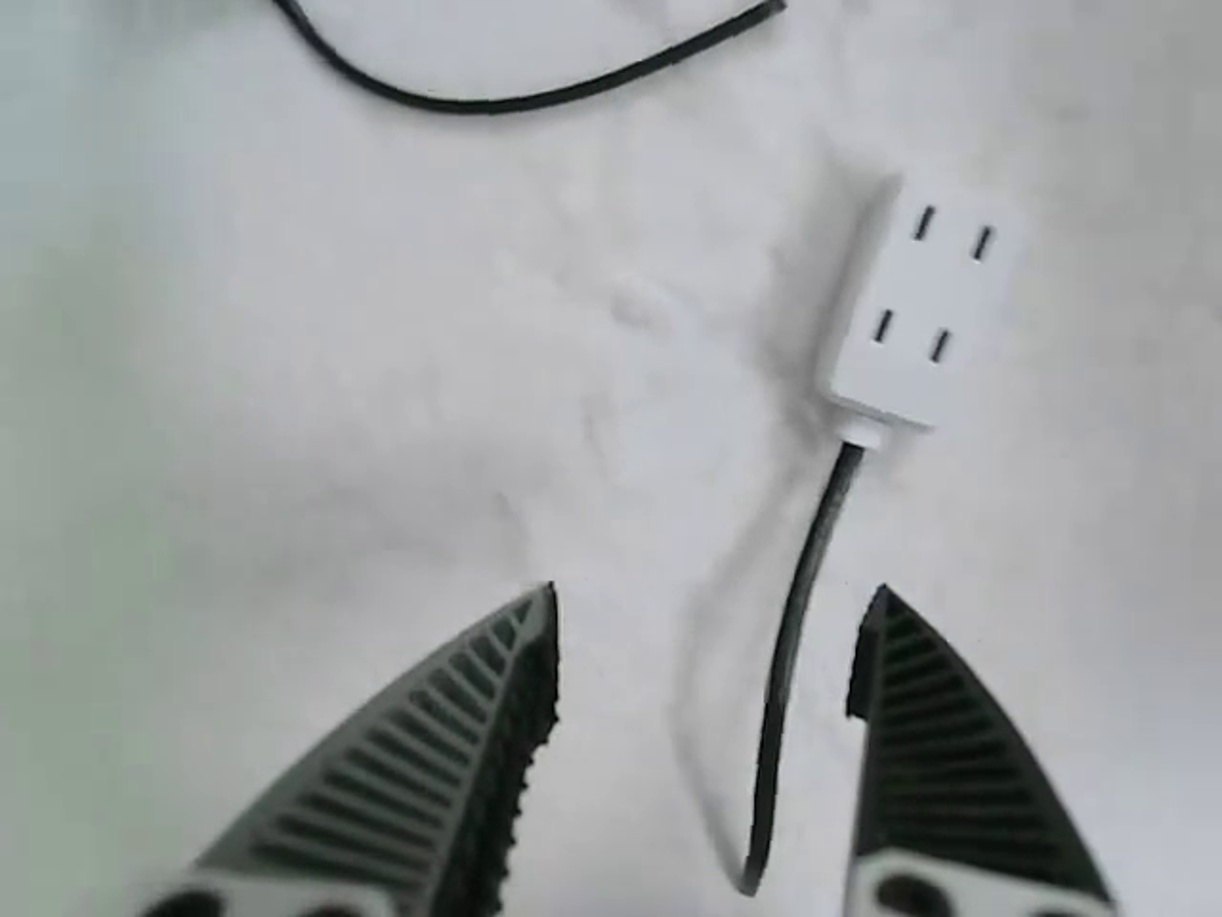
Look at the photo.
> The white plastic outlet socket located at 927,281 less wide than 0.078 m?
yep
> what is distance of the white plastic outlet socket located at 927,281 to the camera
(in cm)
19
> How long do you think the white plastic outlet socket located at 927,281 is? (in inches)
2
